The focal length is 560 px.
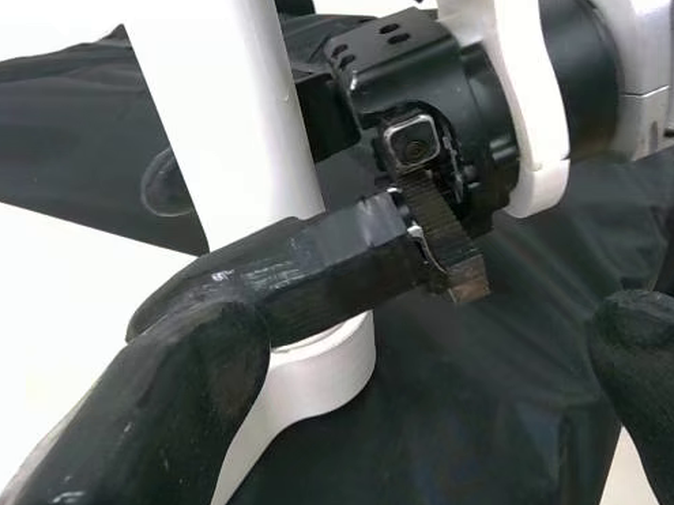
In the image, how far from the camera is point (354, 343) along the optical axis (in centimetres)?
18.3

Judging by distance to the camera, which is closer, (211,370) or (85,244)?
(211,370)

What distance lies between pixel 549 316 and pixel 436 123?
12.0 cm

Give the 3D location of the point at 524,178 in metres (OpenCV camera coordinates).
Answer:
(0.047, -0.018, 0.135)

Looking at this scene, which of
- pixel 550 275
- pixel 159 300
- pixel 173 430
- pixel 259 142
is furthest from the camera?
pixel 550 275

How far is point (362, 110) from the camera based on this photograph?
13.2 cm

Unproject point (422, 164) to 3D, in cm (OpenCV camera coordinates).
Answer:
(2.0, -2.1, 13.2)

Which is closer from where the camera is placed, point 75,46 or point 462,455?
point 462,455

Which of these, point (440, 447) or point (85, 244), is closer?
point (440, 447)

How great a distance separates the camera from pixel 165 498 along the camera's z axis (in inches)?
2.52

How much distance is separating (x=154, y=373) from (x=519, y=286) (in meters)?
0.191

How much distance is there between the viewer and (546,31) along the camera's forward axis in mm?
140

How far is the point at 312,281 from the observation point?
113mm

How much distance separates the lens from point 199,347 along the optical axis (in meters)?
0.077

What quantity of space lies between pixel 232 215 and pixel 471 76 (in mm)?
79

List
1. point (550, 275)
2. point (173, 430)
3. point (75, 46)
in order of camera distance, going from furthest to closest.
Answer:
1. point (75, 46)
2. point (550, 275)
3. point (173, 430)

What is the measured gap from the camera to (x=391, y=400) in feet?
0.623

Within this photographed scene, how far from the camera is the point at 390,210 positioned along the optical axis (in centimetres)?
12.2

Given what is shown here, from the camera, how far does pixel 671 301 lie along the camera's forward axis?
0.079 m

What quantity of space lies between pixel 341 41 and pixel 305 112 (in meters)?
0.022

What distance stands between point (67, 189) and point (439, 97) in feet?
0.908

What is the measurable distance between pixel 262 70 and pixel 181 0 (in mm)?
24

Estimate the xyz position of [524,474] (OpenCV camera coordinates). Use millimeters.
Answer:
(58, 68, 163)
